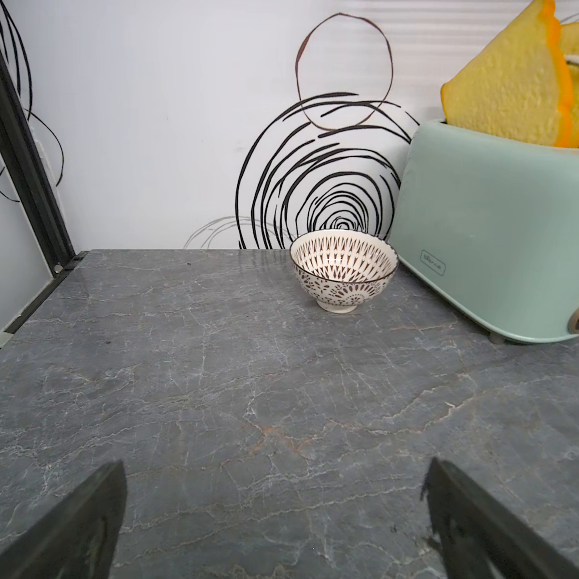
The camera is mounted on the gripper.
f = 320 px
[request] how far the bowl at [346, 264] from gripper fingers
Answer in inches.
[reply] 12.8 inches
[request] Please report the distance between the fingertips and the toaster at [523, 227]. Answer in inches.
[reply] 11.5 inches
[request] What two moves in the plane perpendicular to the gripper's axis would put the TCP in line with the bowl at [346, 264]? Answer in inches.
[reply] right 3.5 inches and down 2.4 inches
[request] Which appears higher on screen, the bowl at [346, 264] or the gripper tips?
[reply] the bowl at [346, 264]
